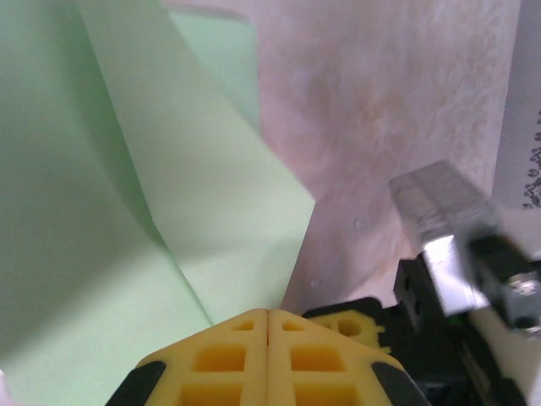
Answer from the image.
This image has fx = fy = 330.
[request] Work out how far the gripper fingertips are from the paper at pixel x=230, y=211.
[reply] 1.8 inches, roughly.
